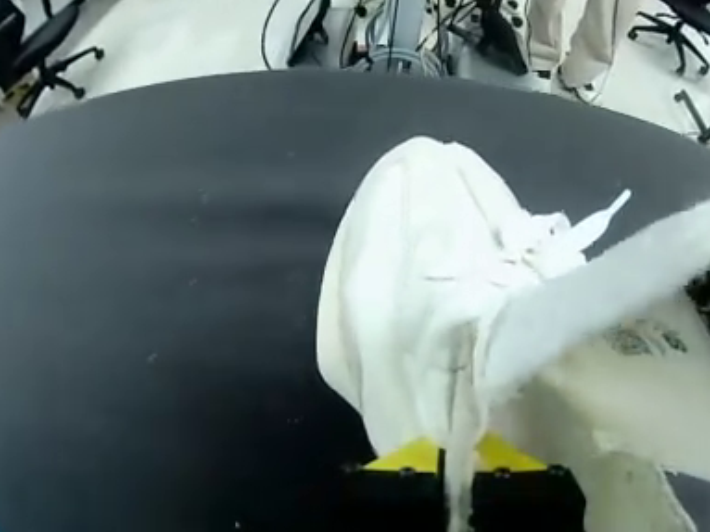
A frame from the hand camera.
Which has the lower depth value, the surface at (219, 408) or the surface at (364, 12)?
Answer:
the surface at (219, 408)
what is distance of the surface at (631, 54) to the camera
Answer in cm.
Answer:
around 158.1cm
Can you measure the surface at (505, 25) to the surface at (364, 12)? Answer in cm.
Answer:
around 90.9cm
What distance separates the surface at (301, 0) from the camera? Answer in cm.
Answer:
around 165.9cm
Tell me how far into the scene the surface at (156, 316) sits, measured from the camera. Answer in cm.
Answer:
around 21.2cm
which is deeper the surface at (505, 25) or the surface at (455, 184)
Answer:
the surface at (505, 25)
